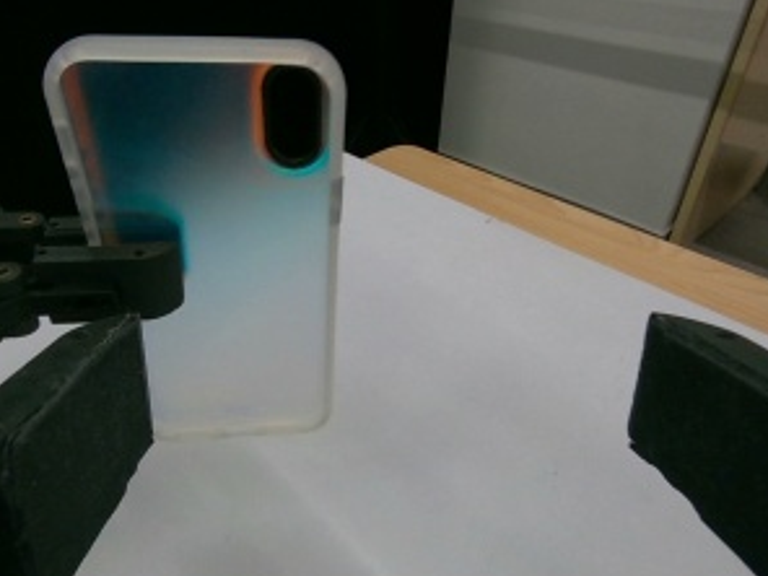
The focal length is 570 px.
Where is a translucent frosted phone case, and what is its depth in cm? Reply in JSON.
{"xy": [159, 102], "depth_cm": 14.5}
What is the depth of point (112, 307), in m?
0.167
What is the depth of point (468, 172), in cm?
57.6
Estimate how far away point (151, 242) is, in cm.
16.8
